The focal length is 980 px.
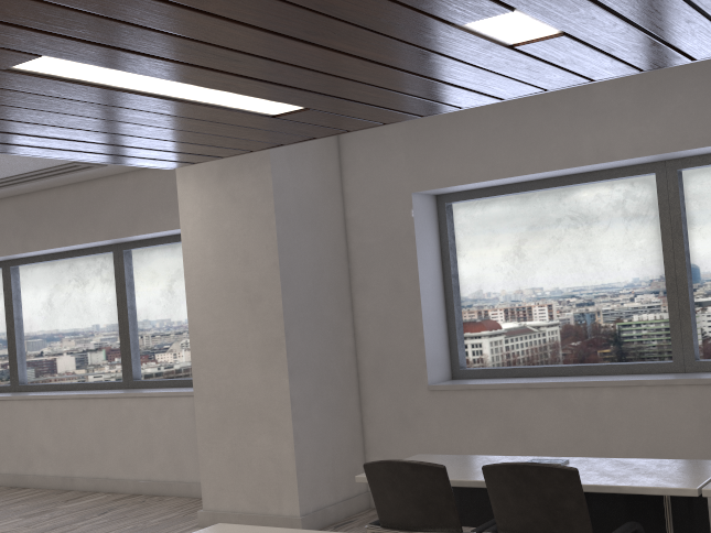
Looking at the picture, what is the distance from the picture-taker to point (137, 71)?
352cm

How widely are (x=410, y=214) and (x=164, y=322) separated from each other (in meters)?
3.12

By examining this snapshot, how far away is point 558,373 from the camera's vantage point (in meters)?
7.01

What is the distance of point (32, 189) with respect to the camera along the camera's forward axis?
946cm

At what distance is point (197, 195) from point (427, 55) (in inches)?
151

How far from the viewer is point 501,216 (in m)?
7.30

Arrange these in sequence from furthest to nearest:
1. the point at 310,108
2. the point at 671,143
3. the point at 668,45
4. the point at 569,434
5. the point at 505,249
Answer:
the point at 505,249 → the point at 569,434 → the point at 671,143 → the point at 310,108 → the point at 668,45

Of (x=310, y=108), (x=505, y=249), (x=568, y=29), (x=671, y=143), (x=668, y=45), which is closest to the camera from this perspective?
(x=568, y=29)

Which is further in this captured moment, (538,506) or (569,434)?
(569,434)

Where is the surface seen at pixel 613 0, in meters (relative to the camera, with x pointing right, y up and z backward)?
(0.83, 0.86, -3.17)

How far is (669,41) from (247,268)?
12.6 ft

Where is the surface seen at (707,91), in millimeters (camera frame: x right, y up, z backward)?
(2158, 1072, -6066)

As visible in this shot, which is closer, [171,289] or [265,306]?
[265,306]

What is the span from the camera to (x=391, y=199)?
7.32m

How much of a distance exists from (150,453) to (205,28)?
634 centimetres

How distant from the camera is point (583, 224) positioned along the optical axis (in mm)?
6950

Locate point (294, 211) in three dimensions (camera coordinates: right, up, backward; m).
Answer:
(-0.44, 0.39, -7.02)

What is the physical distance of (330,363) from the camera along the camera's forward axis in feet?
23.7

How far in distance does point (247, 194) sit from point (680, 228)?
2.97m

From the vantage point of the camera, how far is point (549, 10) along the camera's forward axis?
3220mm

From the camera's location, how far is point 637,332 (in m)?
6.75

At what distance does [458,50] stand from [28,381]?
802cm
